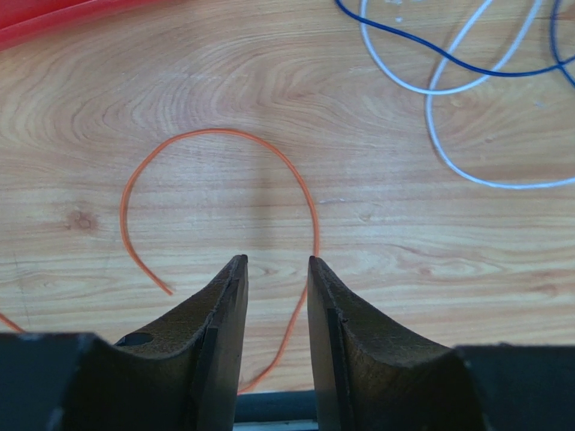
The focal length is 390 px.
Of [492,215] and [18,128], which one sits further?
[492,215]

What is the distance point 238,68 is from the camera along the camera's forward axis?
184mm

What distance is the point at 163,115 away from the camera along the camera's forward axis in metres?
0.188

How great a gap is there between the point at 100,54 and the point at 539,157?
22.3cm

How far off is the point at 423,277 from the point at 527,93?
0.107m

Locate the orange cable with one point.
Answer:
(223, 130)

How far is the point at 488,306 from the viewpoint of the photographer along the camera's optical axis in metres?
0.225

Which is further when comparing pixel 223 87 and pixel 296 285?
pixel 296 285

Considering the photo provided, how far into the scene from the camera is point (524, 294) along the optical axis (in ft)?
0.735

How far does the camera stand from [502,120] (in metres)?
0.196

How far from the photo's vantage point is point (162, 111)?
0.187 m

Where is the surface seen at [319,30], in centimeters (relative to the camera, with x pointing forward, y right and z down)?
(18.0, 1.5, -8.6)

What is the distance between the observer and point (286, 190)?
20.1 cm

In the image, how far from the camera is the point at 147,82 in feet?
0.601

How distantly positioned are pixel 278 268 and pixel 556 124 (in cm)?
16.0

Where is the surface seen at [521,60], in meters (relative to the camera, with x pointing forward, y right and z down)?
(0.188, 0.112, -0.074)

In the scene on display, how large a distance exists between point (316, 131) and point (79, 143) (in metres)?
0.118
